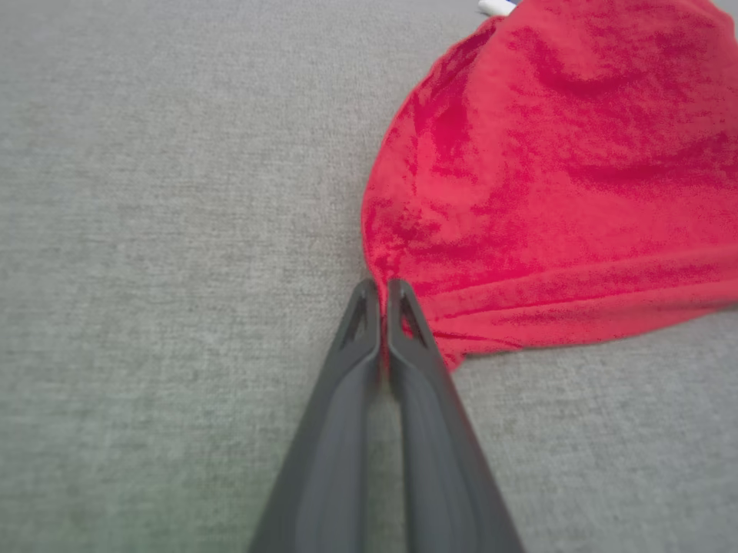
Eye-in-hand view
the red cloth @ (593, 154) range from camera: 147 mm
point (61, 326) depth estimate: 95 mm
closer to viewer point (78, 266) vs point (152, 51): point (78, 266)
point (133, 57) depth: 170 mm
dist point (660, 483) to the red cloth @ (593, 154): 119 mm
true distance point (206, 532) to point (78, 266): 75 mm
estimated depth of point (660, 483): 89 mm
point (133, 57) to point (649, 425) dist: 241 mm
